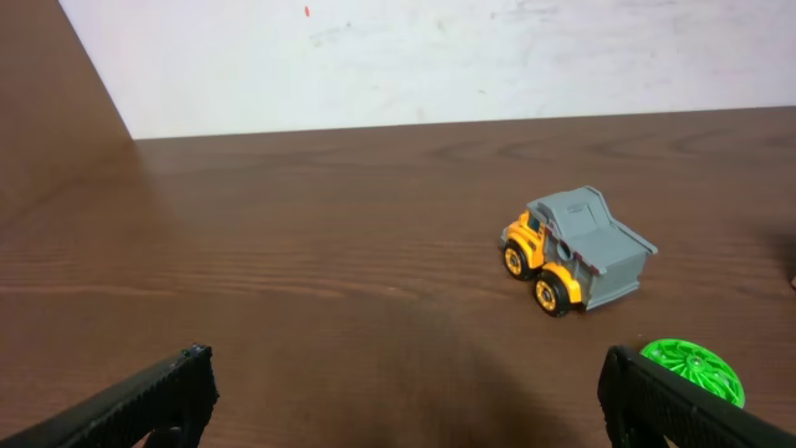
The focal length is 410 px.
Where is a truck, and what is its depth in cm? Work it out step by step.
Pixel: (573, 250)
Opposite edges: (526, 206), (619, 298)
Size in pixels = √((619 - 526)² + (298 - 206)²) = 131 px
Actual size ≈ 9.0 cm
Distance from the camera = focal length × actual size / size in pixels = 410 × 9.0 / 131 = 28.2 cm
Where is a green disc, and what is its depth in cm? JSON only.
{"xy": [687, 359], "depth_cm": 23.3}
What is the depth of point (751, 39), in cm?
49.3
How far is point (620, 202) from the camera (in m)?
0.40
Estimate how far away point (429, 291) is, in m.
0.33
